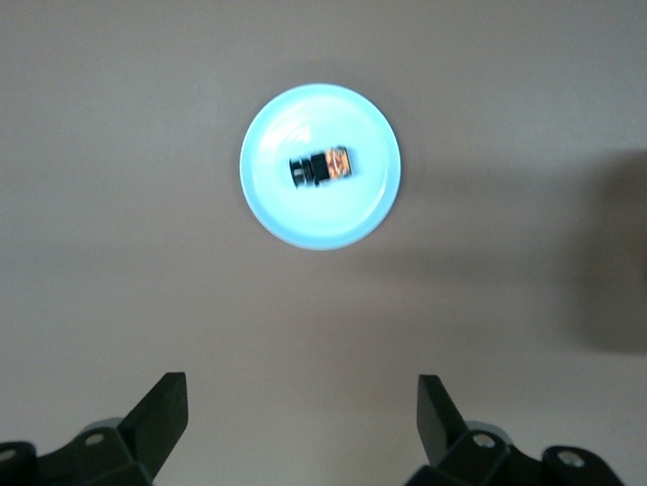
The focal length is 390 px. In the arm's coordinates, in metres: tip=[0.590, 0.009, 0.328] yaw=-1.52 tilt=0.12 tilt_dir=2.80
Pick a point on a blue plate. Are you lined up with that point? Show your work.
Blue plate: at (310, 118)
Spot straight below the gripper: (330, 246)
Gap right in the picture ~ -0.020 m
Gap up in the picture ~ 0.148 m
Picture right, in the arm's axes = (cos(yaw), sin(yaw)) = (cos(-1.52), sin(-1.52)) = (0.051, -0.999)
Picture up, in the arm's axes = (-sin(yaw), cos(yaw)) = (0.999, 0.051)
Move = gap right * picture right + gap up * picture up = -0.020 * (0.051, -0.999) + 0.148 * (0.999, 0.051) = (0.147, 0.028) m
New position = tip + move = (0.590, 0.009) + (0.147, 0.028) = (0.737, 0.037) m
Length of the move = sqrt(0.147**2 + 0.028**2) = 0.150 m
Lined up (within 0.02 m)? 0.150 >= 0.02, so no
